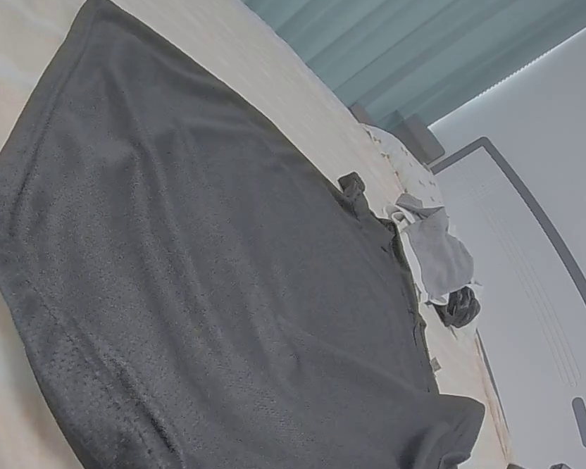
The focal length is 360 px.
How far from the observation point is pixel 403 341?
0.48m

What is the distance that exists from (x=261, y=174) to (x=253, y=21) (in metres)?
0.88

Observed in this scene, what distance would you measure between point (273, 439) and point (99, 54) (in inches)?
10.82

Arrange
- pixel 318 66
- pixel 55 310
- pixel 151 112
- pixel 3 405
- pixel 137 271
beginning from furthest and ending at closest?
pixel 318 66 → pixel 151 112 → pixel 137 271 → pixel 55 310 → pixel 3 405

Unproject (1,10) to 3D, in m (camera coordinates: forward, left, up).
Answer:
(0.174, 0.171, 0.159)

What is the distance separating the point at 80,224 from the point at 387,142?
5.194 feet

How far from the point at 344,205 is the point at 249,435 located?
41.7cm

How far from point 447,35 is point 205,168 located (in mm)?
1952

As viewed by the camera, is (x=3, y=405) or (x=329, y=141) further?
(x=329, y=141)

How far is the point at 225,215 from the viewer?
247 mm

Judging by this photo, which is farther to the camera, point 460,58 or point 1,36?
point 460,58

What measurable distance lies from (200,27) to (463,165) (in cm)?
165.8

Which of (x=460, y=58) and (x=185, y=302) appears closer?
(x=185, y=302)

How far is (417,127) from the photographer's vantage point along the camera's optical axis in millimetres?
2065

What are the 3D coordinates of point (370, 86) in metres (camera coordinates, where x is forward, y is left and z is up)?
(1.925, -0.417, 0.753)

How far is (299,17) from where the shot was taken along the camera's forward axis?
157.8cm

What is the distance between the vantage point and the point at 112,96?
212mm

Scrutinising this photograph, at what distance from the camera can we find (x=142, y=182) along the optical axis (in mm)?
190

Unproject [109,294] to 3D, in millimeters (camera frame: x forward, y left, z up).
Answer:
(136, 74, -23)

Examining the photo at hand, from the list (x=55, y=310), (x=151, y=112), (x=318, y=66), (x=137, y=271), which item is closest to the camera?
(x=55, y=310)

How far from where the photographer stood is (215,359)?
169 millimetres

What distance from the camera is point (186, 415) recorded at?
14.0cm

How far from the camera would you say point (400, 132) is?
2103mm
